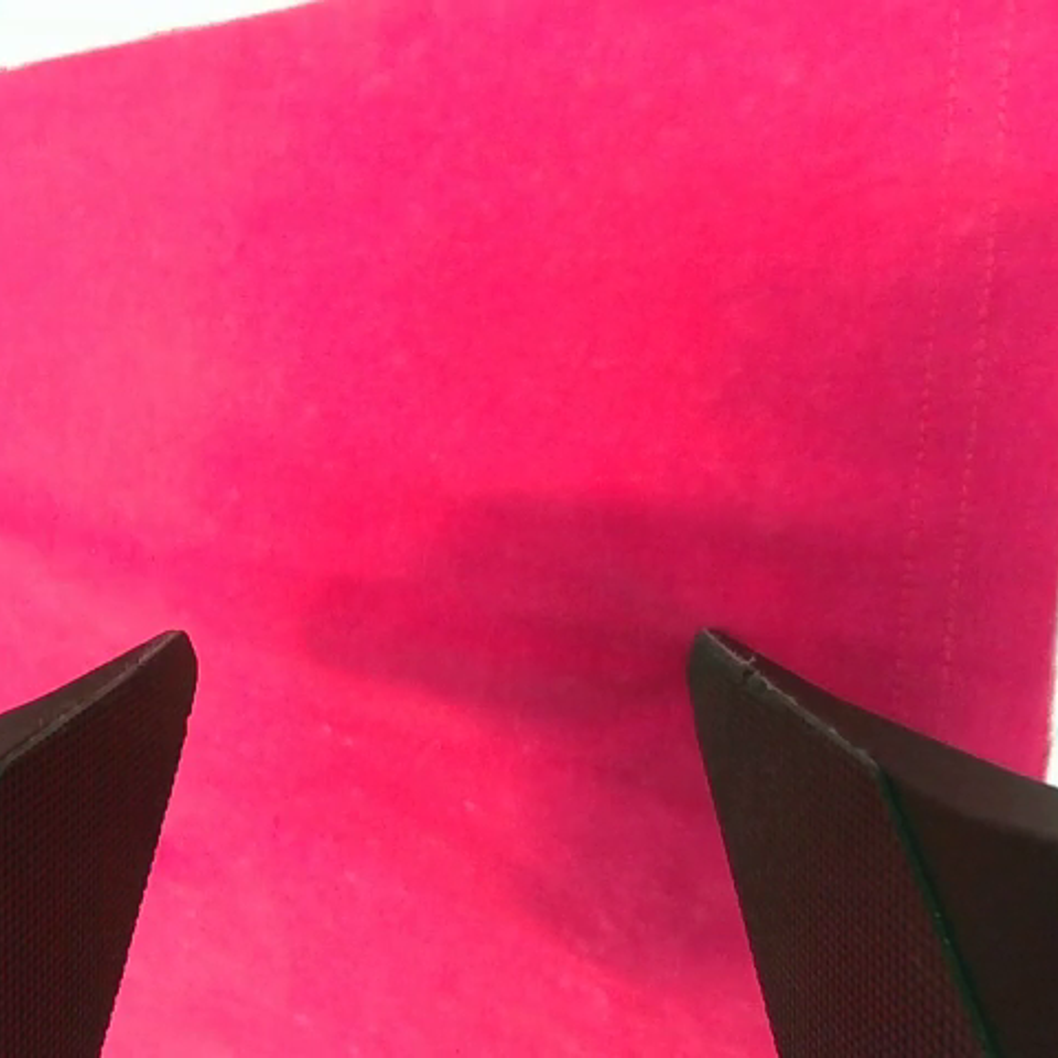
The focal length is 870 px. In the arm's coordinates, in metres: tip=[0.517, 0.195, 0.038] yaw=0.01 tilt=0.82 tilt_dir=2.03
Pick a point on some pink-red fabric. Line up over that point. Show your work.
Pink-red fabric: at (455, 353)
Spot straight below the gripper: (483, 624)
Offset right in the picture: about -0.005 m
Offset up in the picture: about 0.051 m
Picture right, in the arm's axes = (cos(yaw), sin(yaw)) = (cos(0.01), sin(0.01)) = (1.000, 0.010)
Picture up, in the arm's axes = (-sin(yaw), cos(yaw)) = (-0.010, 1.000)
Move = offset right * picture right + offset up * picture up = -0.005 * (1.000, 0.010) + 0.051 * (-0.010, 1.000) = (-0.006, 0.051) m
New position = tip + move = (0.517, 0.195) + (-0.006, 0.051) = (0.511, 0.246) m
Length of the move = sqrt((-0.006)^2 + 0.051^2) = 0.051 m
Lined up before moving (within 0.02 m)? 0.051 >= 0.02, so no
